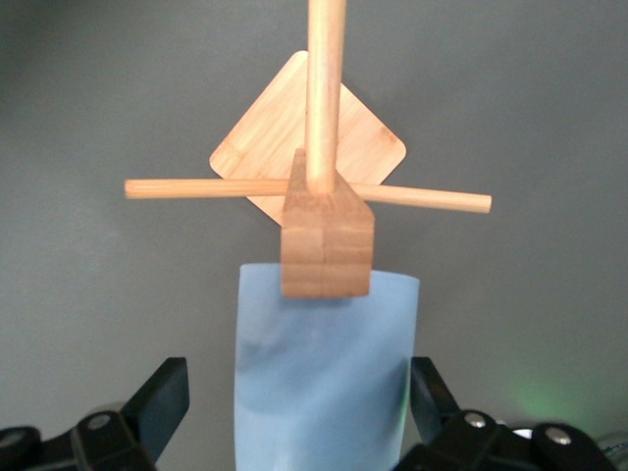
The cup @ (x=325, y=382) and point (x=441, y=436) sit about 4.5 centimeters from each other.
Point (x=327, y=295) lies at roughly 10.8 centimeters from the camera.
For the cup @ (x=325, y=382) versus point (x=441, y=436), closer to the camera is point (x=441, y=436).
